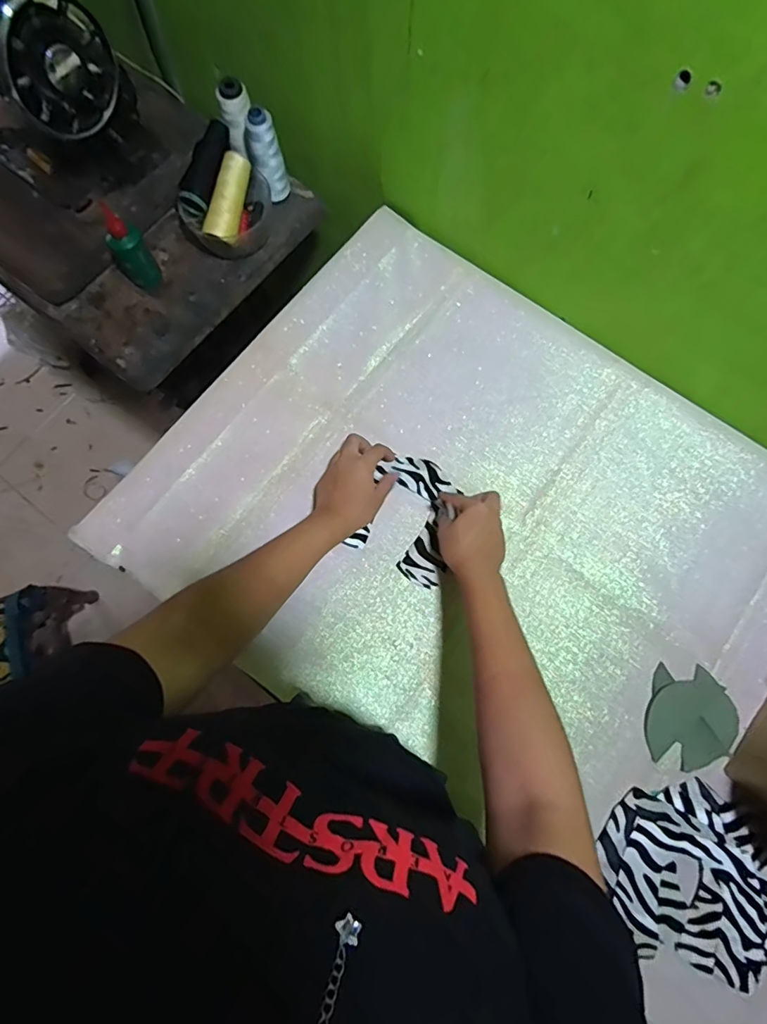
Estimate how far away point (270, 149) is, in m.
0.66
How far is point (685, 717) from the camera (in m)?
0.53
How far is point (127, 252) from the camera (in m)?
0.63
